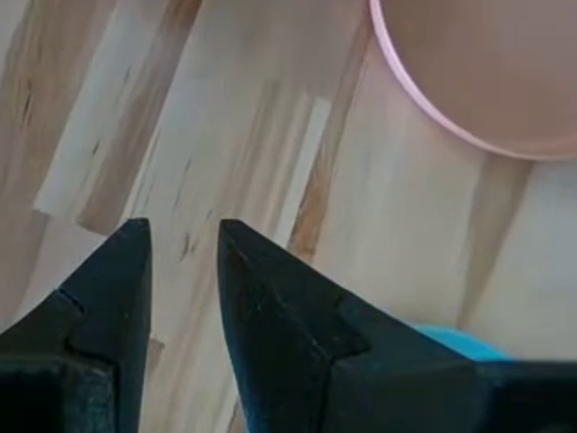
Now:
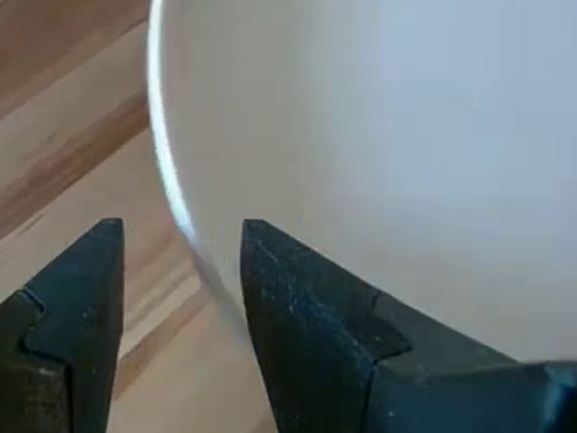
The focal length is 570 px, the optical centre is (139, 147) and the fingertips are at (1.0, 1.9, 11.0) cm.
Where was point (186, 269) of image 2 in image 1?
[307, 101]
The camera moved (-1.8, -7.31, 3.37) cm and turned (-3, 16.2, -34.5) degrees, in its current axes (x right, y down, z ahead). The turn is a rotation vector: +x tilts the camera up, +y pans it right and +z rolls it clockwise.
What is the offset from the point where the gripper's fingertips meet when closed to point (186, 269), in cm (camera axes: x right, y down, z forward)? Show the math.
In image 1: (307, 101)
Lens distortion: small
With the camera's turn undone = (307, 101) rotated by (3, -16.2, 34.5) degrees = (156, 128)
Shift in y = 128 - 269 = -141 px
Pixels from centre = 128 - 147 = -19 px
Depth = (focal length * move down - pixels from centre * move ahead) / shift = (570 * (-7.31) - (-19) * 3.37) / (-141) = (-4166.7 - (-64.03)) / (-141) = -4102.67 / (-141) = 29.1 cm
Right of the camera = (x - centre x) * depth / focal length = (186 - 139) * 29.1 / 570 = 2.4 cm
Down from the camera = (y - centre y) * depth / focal length = (269 - 147) * 29.1 / 570 = 6.2 cm
Offset = (right, down, depth) - fingertips = (2.4, 6.2, 29.1) - (1.0, 1.9, 11.0) = (1.4, 4.3, 18.1) cm
If I closed now, would that point be between the fingertips? no
